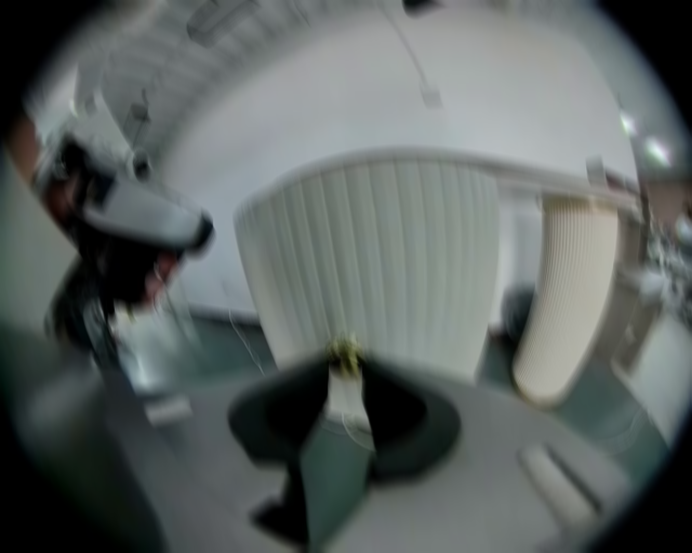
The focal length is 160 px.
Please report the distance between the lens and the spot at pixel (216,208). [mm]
1076

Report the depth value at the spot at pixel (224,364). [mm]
914

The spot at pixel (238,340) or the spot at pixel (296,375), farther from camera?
spot at pixel (238,340)

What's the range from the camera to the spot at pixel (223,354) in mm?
1006

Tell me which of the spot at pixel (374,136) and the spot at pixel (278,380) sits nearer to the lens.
spot at pixel (278,380)

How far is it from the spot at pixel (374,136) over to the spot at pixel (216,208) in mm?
1276

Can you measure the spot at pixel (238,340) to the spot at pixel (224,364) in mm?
247

